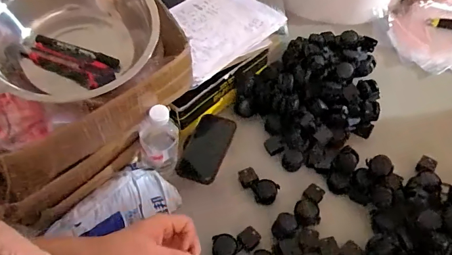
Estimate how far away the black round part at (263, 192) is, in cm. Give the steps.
Edge pixels: (251, 188), (279, 188)
Actual size across the view ~ 5.7 cm
Size in the image = 279 - 251 = 28 px
Focal length ~ 380 px
Distance from the camera = focal length * actual size / size in the image = 380 * 5.7 / 28 = 77.4 cm
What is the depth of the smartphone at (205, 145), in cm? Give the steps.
Edge pixels: (219, 115), (190, 180)
Actual size across the view ~ 14.8 cm
Size in the image = sqrt((219 - 190)**2 + (180 - 115)**2) = 71 px
Distance from the camera = focal length * actual size / size in the image = 380 * 14.8 / 71 = 79.2 cm
